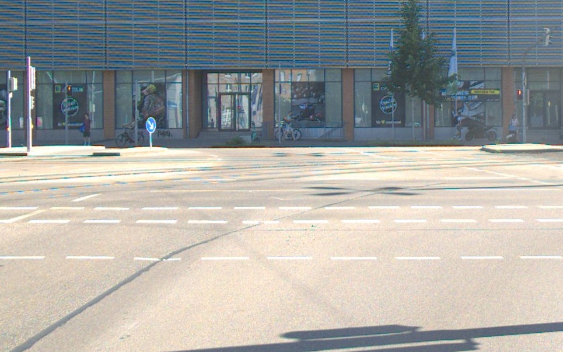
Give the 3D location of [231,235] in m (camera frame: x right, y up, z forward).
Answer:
(-0.61, -0.70, 11.83)

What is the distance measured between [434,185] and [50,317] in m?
12.5

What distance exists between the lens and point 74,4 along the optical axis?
64701 millimetres

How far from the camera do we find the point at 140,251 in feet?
34.8

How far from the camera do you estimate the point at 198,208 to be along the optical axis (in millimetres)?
14884

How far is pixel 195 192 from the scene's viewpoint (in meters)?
17.8

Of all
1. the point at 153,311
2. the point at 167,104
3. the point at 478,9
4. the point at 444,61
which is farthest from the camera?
the point at 167,104

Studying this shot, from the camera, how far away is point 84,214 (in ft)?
46.5

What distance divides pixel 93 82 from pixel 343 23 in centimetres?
1741

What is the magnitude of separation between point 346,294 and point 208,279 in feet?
4.79

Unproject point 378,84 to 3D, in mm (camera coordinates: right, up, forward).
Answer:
(6435, 5771, 62602)

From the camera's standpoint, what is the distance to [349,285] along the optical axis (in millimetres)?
8609

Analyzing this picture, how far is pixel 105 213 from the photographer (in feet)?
46.8

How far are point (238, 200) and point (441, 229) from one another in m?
4.77

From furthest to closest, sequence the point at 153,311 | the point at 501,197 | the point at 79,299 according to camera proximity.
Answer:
the point at 501,197, the point at 79,299, the point at 153,311

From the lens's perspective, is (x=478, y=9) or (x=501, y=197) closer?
(x=501, y=197)

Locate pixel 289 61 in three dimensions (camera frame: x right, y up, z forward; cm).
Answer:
(51, 726, 6274)

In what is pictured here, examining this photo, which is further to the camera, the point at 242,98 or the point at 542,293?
the point at 242,98

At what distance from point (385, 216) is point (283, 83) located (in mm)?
50263

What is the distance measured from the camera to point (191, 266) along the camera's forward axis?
9.58m

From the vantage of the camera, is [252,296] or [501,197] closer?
[252,296]

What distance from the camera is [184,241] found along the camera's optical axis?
11.3m

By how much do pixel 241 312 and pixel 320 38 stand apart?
5584 cm
